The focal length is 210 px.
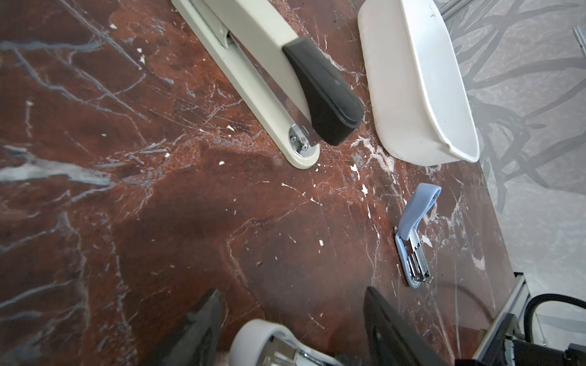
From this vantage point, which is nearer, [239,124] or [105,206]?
[105,206]

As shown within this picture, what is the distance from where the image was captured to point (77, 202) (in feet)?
0.307

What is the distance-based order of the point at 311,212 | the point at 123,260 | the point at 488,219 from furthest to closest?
the point at 488,219 → the point at 311,212 → the point at 123,260

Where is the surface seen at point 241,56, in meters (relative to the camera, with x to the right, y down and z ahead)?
(-0.037, -0.086, 0.152)

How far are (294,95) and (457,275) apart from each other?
35.1 centimetres

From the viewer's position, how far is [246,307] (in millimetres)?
125

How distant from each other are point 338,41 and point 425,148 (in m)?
0.161

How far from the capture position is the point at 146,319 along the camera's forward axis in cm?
9.8

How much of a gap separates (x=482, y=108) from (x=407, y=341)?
772 millimetres

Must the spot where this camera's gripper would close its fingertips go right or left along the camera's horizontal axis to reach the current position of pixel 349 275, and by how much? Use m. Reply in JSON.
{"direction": "right", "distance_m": 0.050}

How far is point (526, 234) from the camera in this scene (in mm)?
522

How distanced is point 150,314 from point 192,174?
0.069 metres

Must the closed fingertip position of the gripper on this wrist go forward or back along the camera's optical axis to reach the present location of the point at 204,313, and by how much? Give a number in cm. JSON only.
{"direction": "back", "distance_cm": 1.7}

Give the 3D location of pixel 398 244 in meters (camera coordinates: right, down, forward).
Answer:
(0.116, 0.064, 0.226)

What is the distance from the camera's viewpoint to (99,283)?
9.2 cm

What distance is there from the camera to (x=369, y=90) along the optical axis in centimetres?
27.4

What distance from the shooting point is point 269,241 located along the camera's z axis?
14.4 cm

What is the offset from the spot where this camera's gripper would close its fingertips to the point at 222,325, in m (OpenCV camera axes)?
(-0.039, 0.025, 0.022)

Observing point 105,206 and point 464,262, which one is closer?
point 105,206

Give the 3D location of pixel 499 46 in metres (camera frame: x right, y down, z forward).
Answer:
(0.566, -0.345, 0.561)

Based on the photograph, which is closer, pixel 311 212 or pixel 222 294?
pixel 222 294

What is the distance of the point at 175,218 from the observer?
114mm

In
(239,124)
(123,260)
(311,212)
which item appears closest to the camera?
(123,260)

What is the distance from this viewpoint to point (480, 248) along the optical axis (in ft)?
1.279

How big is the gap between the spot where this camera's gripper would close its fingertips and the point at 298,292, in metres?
0.059

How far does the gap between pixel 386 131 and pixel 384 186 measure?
0.197 feet

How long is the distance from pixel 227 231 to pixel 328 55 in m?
0.215
